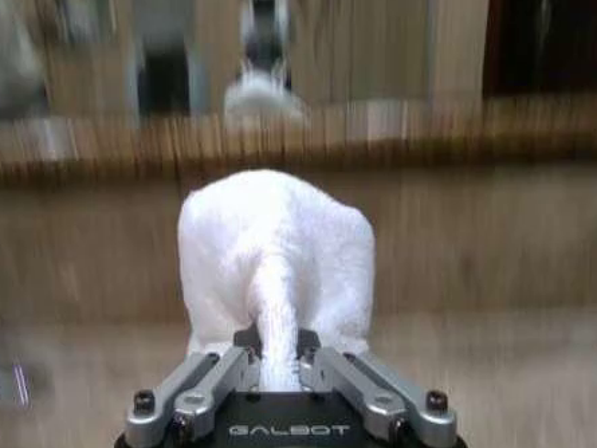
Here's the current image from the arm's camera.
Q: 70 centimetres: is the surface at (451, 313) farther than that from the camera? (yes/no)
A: No.
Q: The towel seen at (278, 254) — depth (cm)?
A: Roughly 19.6 centimetres.
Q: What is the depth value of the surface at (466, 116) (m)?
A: Roughly 0.389 metres.
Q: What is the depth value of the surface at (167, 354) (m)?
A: Roughly 0.428 metres.
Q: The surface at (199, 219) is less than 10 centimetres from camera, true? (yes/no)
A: No.
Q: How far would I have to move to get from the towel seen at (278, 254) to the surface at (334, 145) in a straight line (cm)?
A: Roughly 19.9 centimetres.
